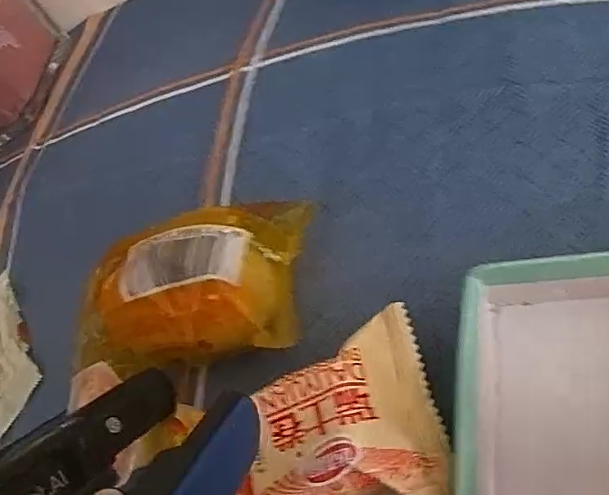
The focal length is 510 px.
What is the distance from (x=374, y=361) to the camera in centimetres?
13.7

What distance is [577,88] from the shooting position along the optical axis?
17.3 cm

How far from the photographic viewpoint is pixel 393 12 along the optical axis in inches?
9.41

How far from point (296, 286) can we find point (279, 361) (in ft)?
0.096

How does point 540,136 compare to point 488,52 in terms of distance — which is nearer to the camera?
point 540,136

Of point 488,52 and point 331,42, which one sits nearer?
point 488,52

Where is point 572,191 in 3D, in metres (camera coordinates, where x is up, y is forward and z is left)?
(0.020, 0.159, -0.093)

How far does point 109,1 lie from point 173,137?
257 mm

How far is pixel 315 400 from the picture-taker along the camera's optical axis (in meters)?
0.136

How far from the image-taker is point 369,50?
0.232m

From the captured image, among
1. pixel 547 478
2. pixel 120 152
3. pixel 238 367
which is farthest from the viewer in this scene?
pixel 120 152

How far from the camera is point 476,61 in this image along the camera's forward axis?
20.1 centimetres

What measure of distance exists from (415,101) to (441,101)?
0.011 metres

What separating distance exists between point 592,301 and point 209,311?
4.93 inches

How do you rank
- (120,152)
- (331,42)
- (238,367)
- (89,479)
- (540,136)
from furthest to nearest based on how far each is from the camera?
(120,152)
(331,42)
(238,367)
(540,136)
(89,479)

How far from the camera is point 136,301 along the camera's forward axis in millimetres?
176

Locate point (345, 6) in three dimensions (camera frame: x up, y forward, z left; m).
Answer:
(0.133, 0.258, -0.016)

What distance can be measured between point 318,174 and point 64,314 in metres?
0.165

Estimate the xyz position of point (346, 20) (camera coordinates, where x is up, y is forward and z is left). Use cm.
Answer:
(12.1, 25.1, -1.7)

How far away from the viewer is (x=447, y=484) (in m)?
0.124

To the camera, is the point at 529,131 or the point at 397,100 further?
the point at 397,100

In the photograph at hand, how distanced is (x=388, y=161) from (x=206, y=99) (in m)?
0.124

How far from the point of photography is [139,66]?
0.330 m
